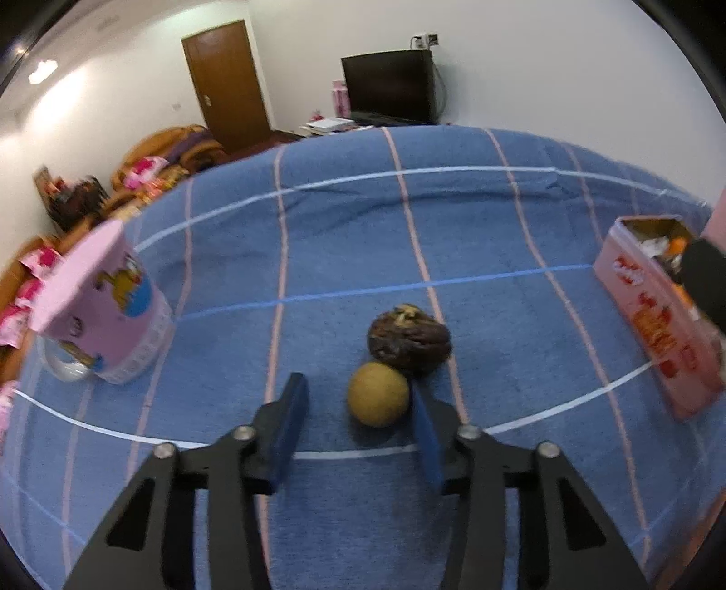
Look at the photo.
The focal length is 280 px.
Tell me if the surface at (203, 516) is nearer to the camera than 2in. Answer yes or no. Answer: no
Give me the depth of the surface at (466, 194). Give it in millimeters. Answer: 182mm
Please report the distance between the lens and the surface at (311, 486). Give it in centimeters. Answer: 10.0cm
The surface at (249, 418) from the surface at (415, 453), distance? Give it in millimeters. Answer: 79mm
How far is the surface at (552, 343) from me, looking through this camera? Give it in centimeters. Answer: 12.7cm
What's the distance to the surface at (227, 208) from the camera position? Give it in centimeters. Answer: 19.8cm
